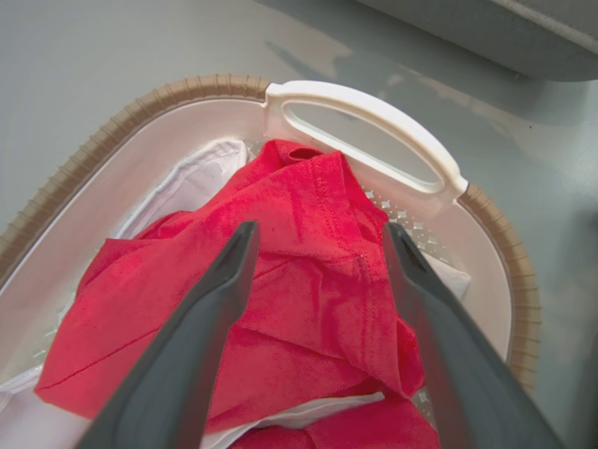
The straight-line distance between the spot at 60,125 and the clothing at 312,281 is 0.323 m.
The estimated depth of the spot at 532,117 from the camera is 0.366 m.
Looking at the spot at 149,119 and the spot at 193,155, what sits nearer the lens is the spot at 149,119.
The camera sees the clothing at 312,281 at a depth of 0.161 m.
